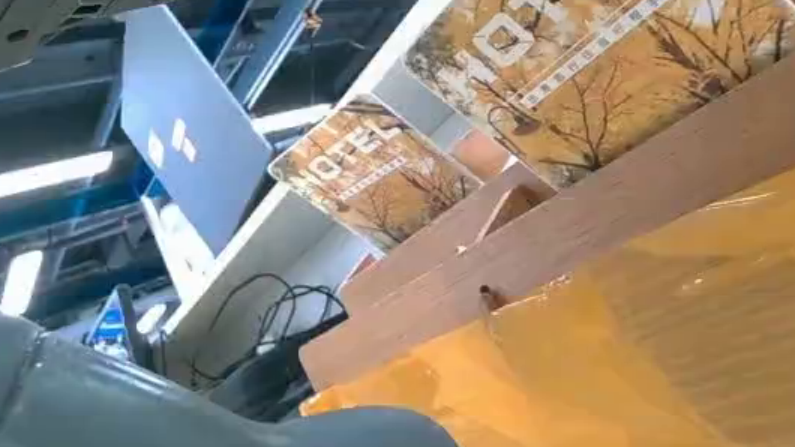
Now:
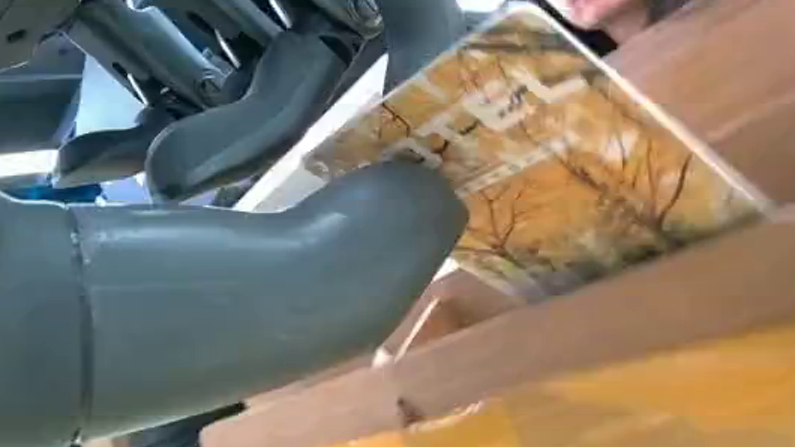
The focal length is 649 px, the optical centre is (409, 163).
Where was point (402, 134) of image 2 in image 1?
[497, 9]
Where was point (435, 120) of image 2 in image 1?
out of view
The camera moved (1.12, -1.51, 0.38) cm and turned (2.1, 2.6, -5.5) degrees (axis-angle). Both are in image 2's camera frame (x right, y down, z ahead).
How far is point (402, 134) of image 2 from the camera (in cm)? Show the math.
Match in image 1: (497, 9)
Lens distortion: small
Corrected for the turn = (497, 9) rotated by (-2.1, -2.6, 5.5) degrees = (480, 42)
Parallax in y = 42 - 134 = -92 px
Pixels from centre = 42 - 163 = -121 px
Depth = (focal length * move down - pixels from centre * move ahead) / parallax = (649 * (-1.51) - (-121) * 0.38) / (-92) = (-979.99 - (-45.98)) / (-92) = -934.01 / (-92) = 10.2 cm
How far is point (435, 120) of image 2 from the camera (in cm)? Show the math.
Match in image 1: out of view, so can't triangulate
Estimated depth ≈ 9.5 cm
